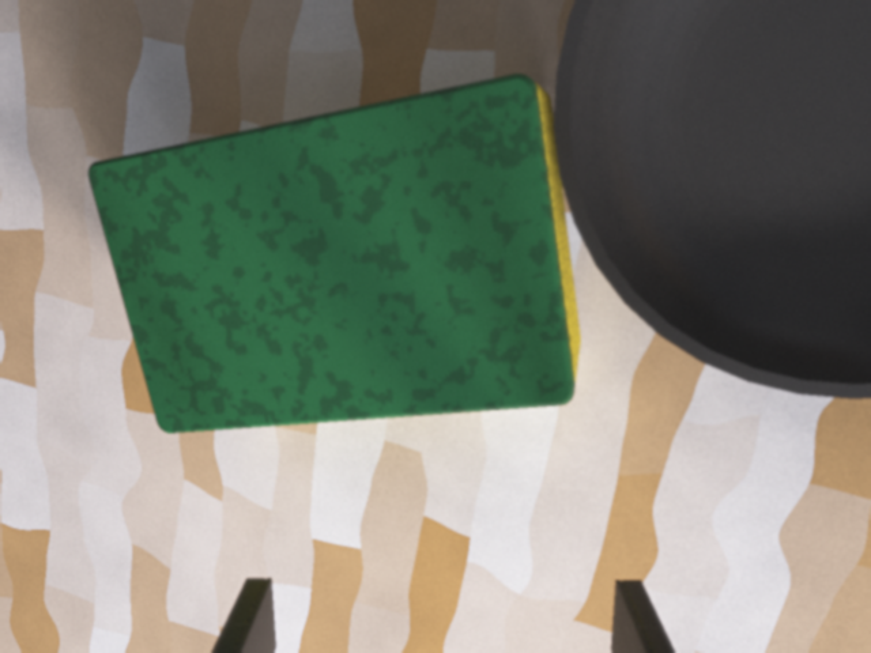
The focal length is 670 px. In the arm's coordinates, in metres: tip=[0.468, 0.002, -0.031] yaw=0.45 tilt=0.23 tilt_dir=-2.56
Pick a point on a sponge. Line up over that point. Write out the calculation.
Sponge: at (350, 263)
Where the gripper would land: (486, 488)
Error right in the picture ≈ -0.021 m
Error up in the picture ≈ 0.065 m
Picture right, in the arm's axes = (cos(yaw), sin(yaw)) = (cos(0.45), sin(0.45)) = (0.900, 0.435)
Picture up, in the arm's axes = (-sin(yaw), cos(yaw)) = (-0.435, 0.900)
Move = error right × picture right + error up × picture up = -0.021 × (0.900, 0.435) + 0.065 × (-0.435, 0.900) = (-0.047, 0.049) m
Goal = tip + move = (0.468, 0.002) + (-0.047, 0.049) = (0.421, 0.051) m
Length of the move = √((-0.047)² + 0.049²) = 0.068 m
Lined up before the move (within 0.02 m)? 0.068 ≥ 0.02, so no
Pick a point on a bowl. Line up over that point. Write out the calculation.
Bowl: at (728, 178)
Where the gripper would land: (486, 488)
Error right in the picture ≈ 0.051 m
Error up in the picture ≈ 0.080 m
Picture right, in the arm's axes = (cos(yaw), sin(yaw)) = (cos(0.45), sin(0.45)) = (0.900, 0.435)
Picture up, in the arm's axes = (-sin(yaw), cos(yaw)) = (-0.435, 0.900)
Move = error right × picture right + error up × picture up = 0.051 × (0.900, 0.435) + 0.080 × (-0.435, 0.900) = (0.011, 0.094) m
Goal = tip + move = (0.468, 0.002) + (0.011, 0.094) = (0.479, 0.096) m
Length of the move = √(0.011² + 0.094²) = 0.095 m
Lined up before the move (within 0.02 m)? 0.095 ≥ 0.02, so no
